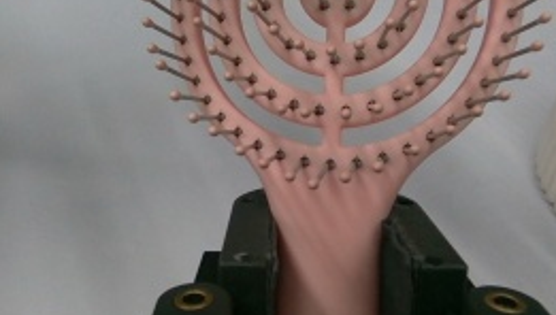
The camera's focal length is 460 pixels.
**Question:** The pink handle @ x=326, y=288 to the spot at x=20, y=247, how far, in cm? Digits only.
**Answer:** 16.4

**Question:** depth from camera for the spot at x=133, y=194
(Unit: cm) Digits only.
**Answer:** 21.6

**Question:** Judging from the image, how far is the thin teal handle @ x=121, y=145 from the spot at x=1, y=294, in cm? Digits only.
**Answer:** not in view

